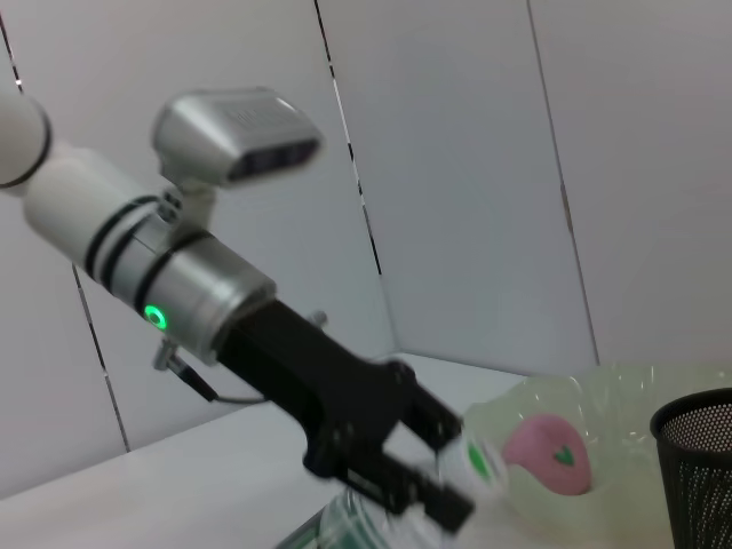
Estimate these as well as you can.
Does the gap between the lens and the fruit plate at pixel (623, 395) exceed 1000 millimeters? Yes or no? No
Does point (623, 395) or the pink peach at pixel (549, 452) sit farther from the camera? Checking point (623, 395) against the pink peach at pixel (549, 452), the farther from the camera turns out to be point (623, 395).
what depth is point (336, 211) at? By my estimate, point (336, 211) is 1025 millimeters from the camera.
